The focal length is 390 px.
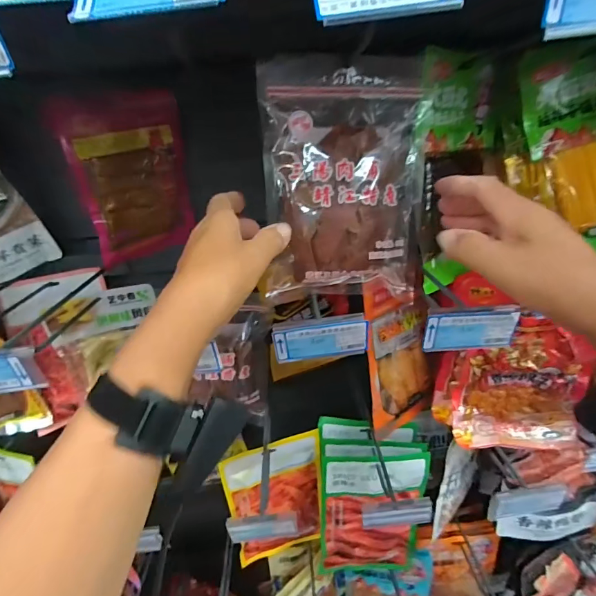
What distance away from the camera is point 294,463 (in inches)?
24.66

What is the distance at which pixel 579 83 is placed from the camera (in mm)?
472

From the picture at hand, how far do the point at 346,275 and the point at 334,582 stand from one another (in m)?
0.696

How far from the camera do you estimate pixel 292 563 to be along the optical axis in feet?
2.511

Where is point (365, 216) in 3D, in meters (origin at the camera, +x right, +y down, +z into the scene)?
(0.069, -0.084, 0.400)

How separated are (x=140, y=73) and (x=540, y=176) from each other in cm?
53.2

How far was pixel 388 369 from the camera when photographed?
1.829 feet

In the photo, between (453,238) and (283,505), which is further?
(283,505)

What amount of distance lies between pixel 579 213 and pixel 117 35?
0.606m

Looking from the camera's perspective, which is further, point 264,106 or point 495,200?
point 264,106

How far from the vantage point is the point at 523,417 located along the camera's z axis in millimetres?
555

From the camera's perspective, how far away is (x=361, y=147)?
38.9 cm

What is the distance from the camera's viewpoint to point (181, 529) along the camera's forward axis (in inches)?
40.86

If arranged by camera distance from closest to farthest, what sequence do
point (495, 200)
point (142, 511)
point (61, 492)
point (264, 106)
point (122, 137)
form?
point (61, 492) < point (142, 511) < point (495, 200) < point (264, 106) < point (122, 137)

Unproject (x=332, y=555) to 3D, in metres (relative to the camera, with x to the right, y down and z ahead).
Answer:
(0.055, 0.416, 0.631)

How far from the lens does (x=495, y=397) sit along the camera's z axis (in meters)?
0.549

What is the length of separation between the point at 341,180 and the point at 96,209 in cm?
34.8

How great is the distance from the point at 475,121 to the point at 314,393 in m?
0.521

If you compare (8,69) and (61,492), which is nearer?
(61,492)

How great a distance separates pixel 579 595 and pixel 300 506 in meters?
0.616

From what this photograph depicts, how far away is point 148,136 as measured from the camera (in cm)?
55.3

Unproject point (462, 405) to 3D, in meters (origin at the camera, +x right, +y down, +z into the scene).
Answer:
(0.235, 0.154, 0.560)

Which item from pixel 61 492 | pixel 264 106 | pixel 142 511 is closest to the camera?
pixel 61 492
